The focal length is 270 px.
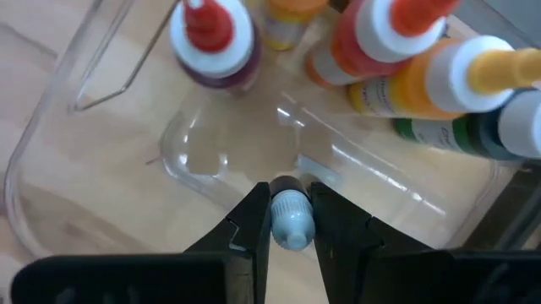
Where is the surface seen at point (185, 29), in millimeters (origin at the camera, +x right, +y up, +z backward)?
(-26, 38, -85)

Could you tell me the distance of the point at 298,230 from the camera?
0.293 ft

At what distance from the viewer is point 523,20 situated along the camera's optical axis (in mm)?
196

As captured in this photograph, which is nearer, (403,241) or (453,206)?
(403,241)

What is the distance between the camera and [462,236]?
216mm

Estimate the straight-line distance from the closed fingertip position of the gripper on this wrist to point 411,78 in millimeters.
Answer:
71

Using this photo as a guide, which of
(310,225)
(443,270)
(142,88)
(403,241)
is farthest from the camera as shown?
(142,88)

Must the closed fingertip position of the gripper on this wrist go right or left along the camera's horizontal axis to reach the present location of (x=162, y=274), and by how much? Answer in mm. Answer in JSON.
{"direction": "left", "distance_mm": 24}

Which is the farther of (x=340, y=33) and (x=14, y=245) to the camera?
(x=14, y=245)

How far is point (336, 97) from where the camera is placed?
0.641ft

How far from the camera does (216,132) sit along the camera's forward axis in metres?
0.194

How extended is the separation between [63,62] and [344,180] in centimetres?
21.1

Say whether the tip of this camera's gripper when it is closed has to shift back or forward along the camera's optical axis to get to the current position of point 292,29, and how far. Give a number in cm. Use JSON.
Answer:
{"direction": "forward", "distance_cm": 2.9}

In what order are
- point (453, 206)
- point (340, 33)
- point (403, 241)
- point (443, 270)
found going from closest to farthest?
point (443, 270), point (403, 241), point (340, 33), point (453, 206)

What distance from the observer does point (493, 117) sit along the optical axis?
0.385 feet

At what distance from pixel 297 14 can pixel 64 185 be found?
19.3cm

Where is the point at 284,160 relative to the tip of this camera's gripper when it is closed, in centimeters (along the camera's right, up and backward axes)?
(0.1, 1.2, -9.0)

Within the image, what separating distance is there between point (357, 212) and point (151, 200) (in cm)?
16.2

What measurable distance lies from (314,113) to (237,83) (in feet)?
0.306

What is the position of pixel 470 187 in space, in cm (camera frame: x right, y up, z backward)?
(15.7, -2.8, -21.1)

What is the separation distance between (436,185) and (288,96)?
0.435 feet

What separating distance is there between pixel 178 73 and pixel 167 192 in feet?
0.275

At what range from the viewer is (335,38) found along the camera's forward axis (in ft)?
0.402

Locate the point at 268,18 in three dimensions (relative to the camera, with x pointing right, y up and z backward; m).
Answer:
(0.000, 0.067, -0.137)

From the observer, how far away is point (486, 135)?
121 mm

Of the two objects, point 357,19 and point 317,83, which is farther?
point 317,83

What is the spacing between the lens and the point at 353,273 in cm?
6.8
